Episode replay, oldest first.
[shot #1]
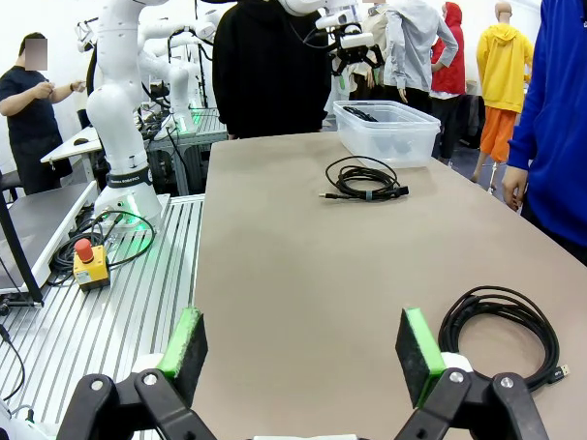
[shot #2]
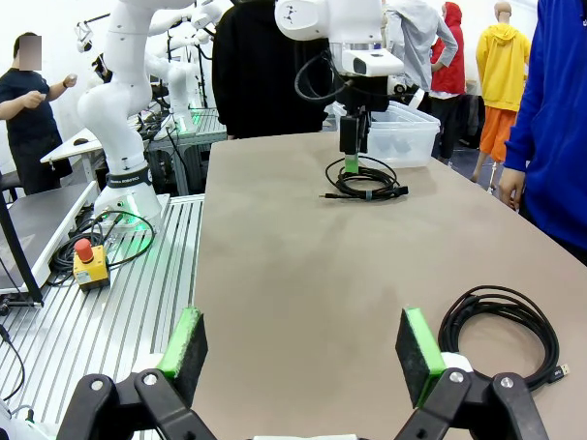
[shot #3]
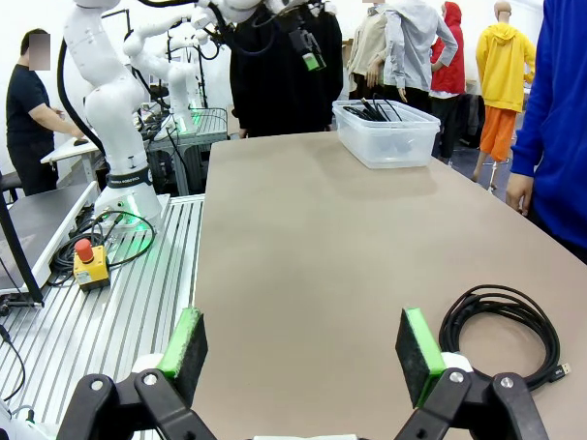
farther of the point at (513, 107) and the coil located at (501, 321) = The point at (513, 107)
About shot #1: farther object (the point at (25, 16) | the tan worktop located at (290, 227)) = The point at (25, 16)
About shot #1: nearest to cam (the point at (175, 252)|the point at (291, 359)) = The point at (291, 359)
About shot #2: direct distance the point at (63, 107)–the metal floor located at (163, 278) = 3.172 meters
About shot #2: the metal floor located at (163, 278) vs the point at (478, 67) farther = The point at (478, 67)
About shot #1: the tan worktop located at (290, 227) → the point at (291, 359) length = 0.276 meters
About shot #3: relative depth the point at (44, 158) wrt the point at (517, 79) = -0.634 meters
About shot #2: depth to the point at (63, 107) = 2.813 meters
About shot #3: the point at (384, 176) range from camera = 0.770 meters
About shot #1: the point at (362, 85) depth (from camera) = 2.298 meters
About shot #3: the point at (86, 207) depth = 1.022 meters
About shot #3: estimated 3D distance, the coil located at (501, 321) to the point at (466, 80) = 4.066 meters
